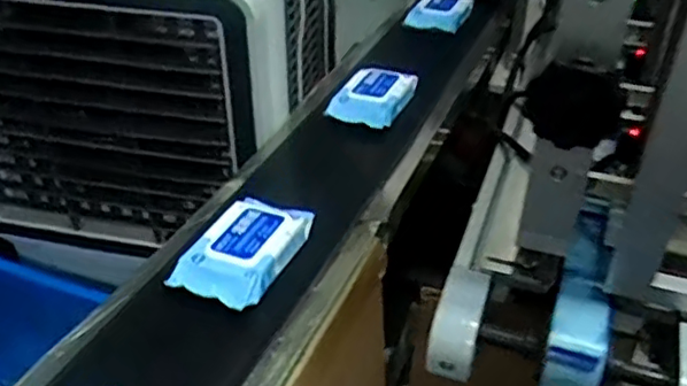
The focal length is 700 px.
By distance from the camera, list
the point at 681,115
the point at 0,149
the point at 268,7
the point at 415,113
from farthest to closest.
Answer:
the point at 0,149
the point at 415,113
the point at 268,7
the point at 681,115

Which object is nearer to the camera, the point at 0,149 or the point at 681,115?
the point at 681,115

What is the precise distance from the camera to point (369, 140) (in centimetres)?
113.7

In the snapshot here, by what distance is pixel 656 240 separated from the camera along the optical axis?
67.3cm

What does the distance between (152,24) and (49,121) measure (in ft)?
1.026

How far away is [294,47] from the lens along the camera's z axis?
1.181 m

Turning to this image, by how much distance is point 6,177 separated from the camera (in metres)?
1.363

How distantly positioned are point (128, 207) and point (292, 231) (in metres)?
0.589

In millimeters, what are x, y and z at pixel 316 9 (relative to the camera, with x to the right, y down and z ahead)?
(-50, -339, 1291)

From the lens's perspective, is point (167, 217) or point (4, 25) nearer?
point (4, 25)

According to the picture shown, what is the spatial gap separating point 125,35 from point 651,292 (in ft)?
2.878

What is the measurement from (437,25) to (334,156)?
17.83 inches

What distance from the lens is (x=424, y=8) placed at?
1.458 m

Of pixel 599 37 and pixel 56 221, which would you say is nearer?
pixel 599 37

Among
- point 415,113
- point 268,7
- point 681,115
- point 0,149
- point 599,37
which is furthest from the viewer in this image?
point 0,149

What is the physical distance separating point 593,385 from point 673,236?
0.163 m

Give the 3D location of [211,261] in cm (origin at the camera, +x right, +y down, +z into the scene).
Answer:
(-15.4, 8.0, 81.6)

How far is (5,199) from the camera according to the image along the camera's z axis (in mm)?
1388

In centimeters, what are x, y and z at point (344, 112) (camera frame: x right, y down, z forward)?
(0.1, -13.3, 114.3)

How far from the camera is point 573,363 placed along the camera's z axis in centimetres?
64.0

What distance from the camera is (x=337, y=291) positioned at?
0.812 m

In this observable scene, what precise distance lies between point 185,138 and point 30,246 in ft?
1.635

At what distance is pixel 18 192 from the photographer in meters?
1.382
